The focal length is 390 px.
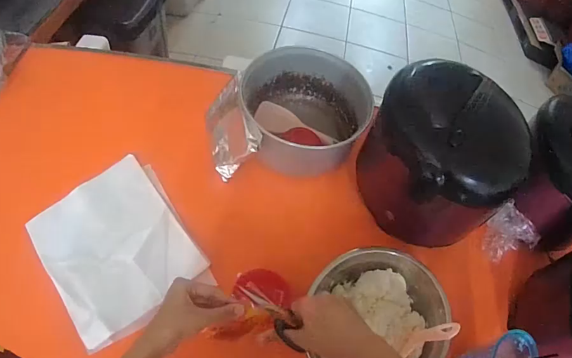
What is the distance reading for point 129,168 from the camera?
2.227ft

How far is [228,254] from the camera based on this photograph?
69.7 cm

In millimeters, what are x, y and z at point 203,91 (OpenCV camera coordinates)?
(-167, -182, 777)

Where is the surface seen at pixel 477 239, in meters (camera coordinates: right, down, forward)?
(0.387, 0.118, 0.709)

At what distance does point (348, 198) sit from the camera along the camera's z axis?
0.740 meters

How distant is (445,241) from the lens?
69.4 cm

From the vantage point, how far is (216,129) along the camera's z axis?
68.8cm

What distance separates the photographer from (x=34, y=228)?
598 millimetres

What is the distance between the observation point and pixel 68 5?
3.179 ft

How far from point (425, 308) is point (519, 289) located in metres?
0.353

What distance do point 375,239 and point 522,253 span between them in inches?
13.82

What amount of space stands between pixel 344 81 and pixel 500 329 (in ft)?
1.878

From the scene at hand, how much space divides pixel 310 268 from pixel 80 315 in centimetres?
41.9

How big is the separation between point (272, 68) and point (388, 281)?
0.447m

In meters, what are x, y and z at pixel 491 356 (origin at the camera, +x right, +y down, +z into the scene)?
(0.301, 0.249, 0.459)

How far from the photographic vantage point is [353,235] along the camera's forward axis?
0.729m

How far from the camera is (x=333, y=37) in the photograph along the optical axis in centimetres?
232.6
